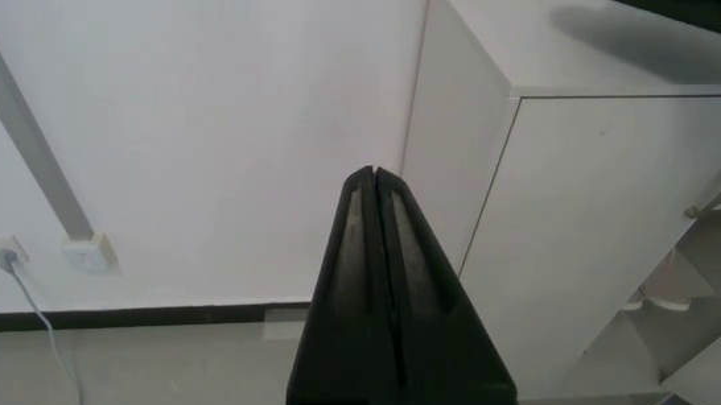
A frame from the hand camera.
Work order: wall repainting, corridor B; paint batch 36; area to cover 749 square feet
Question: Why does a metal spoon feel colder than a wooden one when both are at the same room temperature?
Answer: Metal conducts heat away from your hand faster than wood does.

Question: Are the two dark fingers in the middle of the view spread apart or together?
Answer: Together at the tips

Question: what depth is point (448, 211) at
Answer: 456 mm

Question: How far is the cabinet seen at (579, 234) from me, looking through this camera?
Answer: 416 mm

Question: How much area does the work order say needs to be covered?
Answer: 749 square feet

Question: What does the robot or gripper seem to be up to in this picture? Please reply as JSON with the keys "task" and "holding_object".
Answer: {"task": "unclear; the gripper is closed in front of a white wall and furniture", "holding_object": false}

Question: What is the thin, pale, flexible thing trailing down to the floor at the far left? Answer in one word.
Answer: Cable

